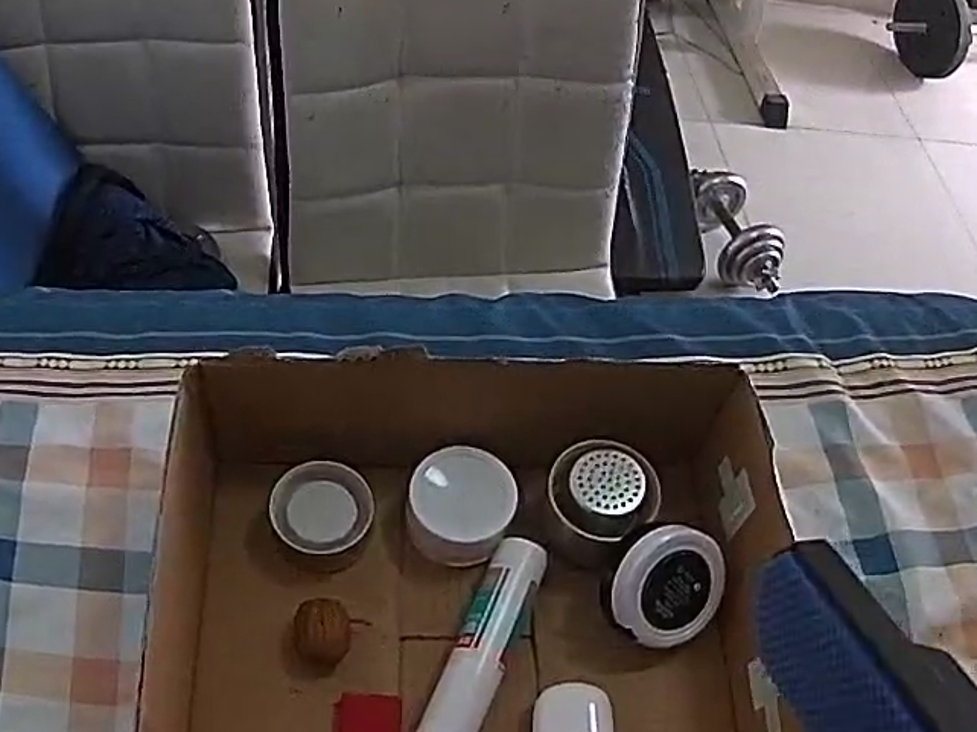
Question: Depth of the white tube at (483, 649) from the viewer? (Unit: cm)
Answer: Roughly 44.8cm.

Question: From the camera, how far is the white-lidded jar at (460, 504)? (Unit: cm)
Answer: Roughly 49.8cm.

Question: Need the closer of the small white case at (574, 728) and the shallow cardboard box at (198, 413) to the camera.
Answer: The small white case.

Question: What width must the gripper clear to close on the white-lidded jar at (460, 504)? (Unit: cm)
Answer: Roughly 6.0cm.

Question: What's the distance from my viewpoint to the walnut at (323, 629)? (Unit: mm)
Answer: Roughly 453mm.

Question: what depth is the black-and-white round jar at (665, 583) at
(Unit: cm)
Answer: Roughly 45.0cm.

